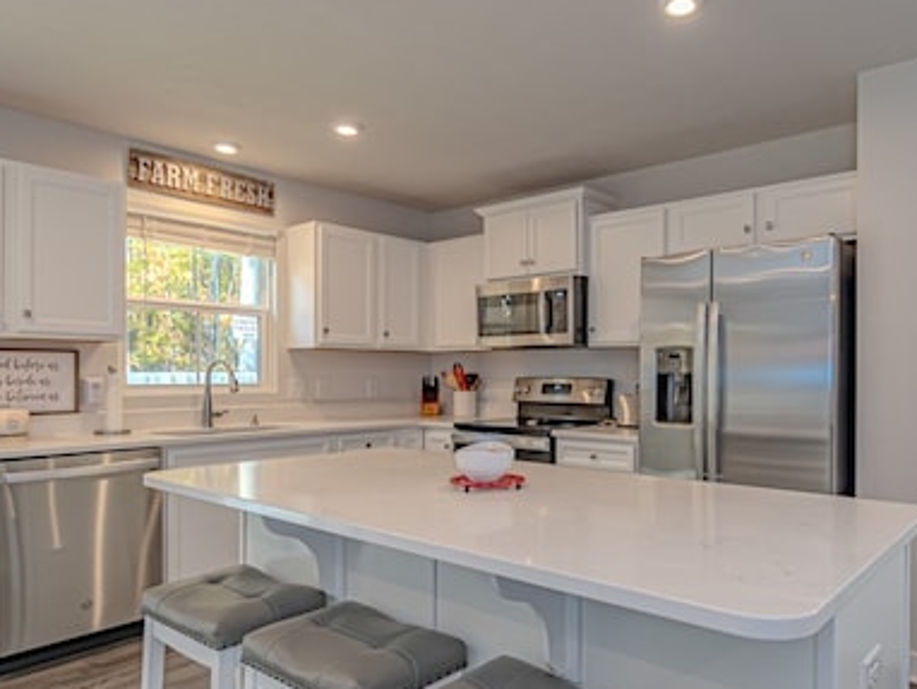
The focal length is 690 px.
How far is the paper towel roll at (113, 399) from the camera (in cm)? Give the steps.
Opposite edges: (111, 365), (114, 434)
True size ≈ 35.5 cm
Size in pixels = √((114 − 111)² + (434 − 365)²) = 69 px
Distance = focal length × true size ÷ size in pixels = 690 × 35.5 ÷ 69 = 355.0 cm
